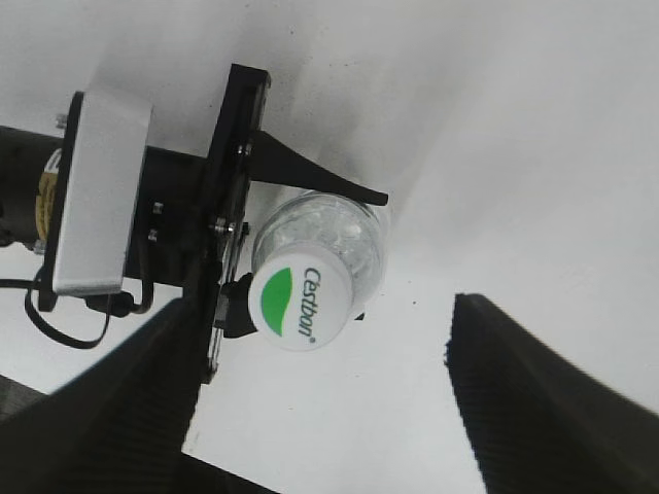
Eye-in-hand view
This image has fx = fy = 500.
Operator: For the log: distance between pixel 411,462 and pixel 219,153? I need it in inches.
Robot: 10.2 in.
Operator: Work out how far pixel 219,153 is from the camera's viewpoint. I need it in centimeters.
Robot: 25.9 cm.
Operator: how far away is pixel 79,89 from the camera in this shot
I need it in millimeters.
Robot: 362 mm.
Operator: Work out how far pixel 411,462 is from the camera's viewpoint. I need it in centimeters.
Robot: 36.5 cm.
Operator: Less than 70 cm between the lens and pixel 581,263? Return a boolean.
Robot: True
